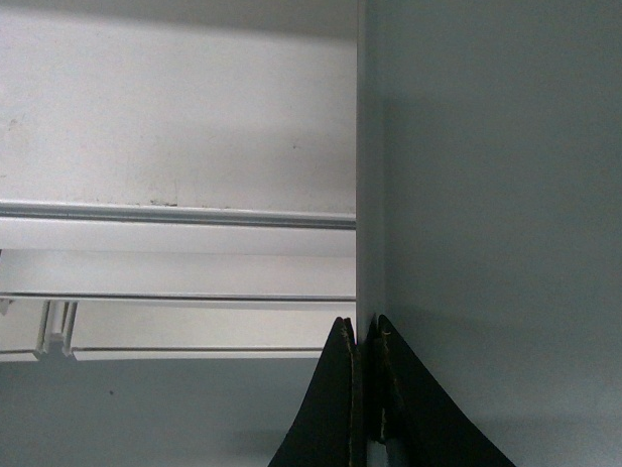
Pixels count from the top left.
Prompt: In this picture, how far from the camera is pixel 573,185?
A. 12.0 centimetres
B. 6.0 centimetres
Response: A.

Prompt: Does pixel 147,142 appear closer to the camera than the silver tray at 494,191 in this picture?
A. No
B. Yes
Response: A.

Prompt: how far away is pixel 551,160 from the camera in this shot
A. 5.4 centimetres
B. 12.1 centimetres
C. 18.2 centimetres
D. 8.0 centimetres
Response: B.

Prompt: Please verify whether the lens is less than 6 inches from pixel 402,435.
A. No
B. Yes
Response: B.

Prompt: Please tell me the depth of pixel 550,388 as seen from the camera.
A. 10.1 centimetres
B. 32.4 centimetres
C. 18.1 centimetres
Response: A.

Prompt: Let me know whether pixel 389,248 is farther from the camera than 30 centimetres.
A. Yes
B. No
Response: B.

